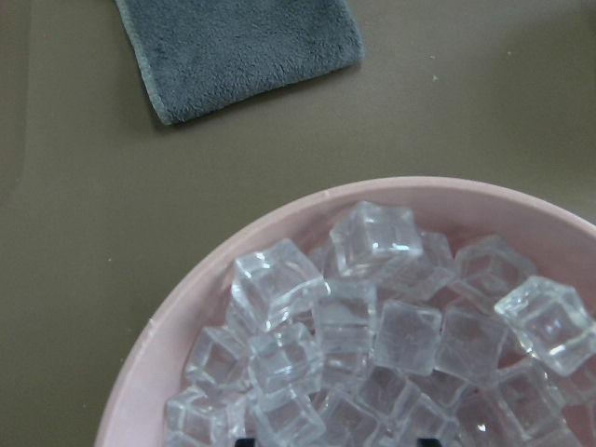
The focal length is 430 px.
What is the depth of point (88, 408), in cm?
22.6
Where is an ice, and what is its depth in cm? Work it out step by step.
Location: (406, 344)
Edges: (401, 368), (415, 305)
Apparent span = sqrt((415 - 401)^2 + (368 - 305)^2) = 65 px
Actual span: about 2.3 cm
Distance from the camera = focal length * actual span / apparent span = 430 * 2.3 / 65 = 15.2 cm
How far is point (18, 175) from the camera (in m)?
0.249
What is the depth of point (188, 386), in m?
0.163
